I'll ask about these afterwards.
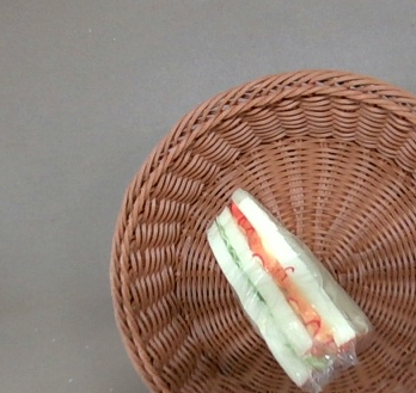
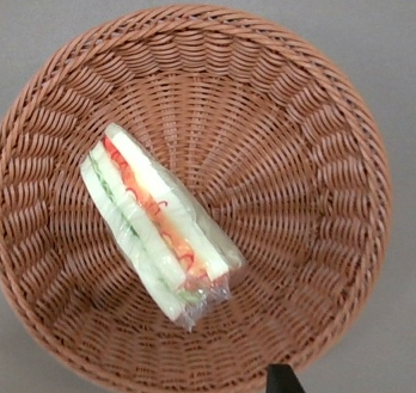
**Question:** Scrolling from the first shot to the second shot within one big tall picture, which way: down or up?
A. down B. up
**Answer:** A.

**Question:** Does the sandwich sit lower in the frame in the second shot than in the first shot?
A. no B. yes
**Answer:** A.

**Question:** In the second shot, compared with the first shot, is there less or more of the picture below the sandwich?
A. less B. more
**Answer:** B.

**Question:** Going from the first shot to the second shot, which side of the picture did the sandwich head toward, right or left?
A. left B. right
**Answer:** A.

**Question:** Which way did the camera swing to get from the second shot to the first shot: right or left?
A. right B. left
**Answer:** B.

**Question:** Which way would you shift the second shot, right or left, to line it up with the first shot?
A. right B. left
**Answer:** A.

